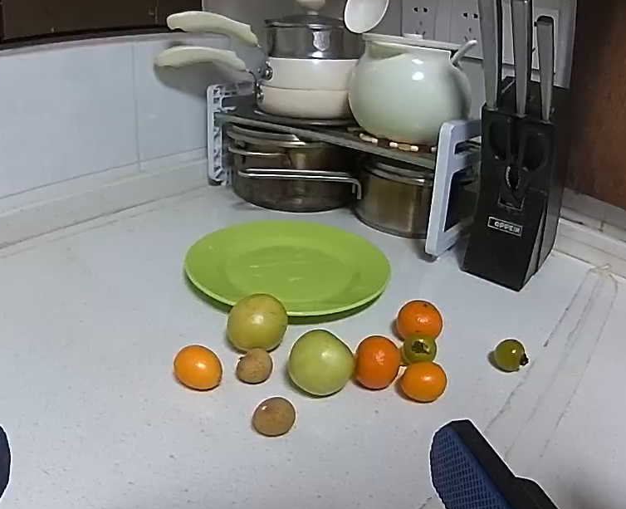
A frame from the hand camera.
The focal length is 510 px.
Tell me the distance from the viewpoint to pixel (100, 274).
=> Its depth is about 0.540 meters.
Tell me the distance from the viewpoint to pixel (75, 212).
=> Its depth is about 0.658 meters.
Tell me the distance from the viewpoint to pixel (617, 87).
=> Its depth is about 0.559 meters.
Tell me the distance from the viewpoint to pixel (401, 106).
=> Its depth is about 0.583 meters.
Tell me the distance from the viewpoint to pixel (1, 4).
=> Its depth is about 0.540 meters.
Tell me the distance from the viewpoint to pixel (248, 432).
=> Its depth is about 0.348 meters.
